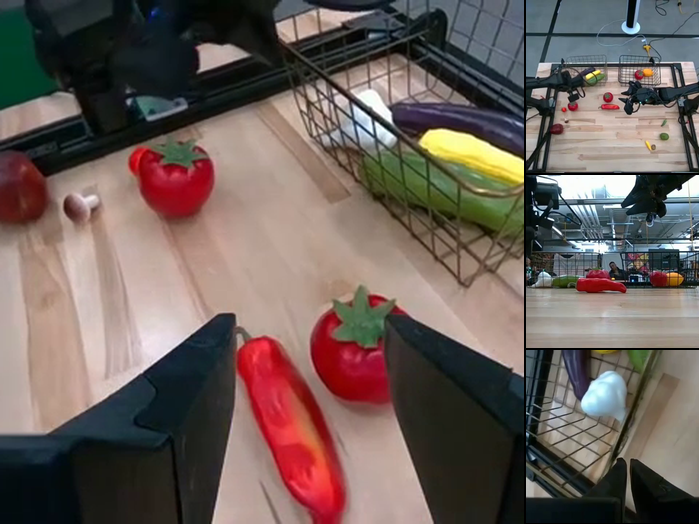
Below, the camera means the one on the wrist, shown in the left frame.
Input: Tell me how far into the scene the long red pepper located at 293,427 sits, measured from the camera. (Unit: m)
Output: 0.276
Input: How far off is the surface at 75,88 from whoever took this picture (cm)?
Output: 48.5
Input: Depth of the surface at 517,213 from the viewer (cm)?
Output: 35.5
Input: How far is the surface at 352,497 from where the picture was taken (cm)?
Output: 27.7
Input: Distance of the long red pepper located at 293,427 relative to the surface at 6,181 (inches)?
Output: 13.9
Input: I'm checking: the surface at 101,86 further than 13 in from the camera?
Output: Yep
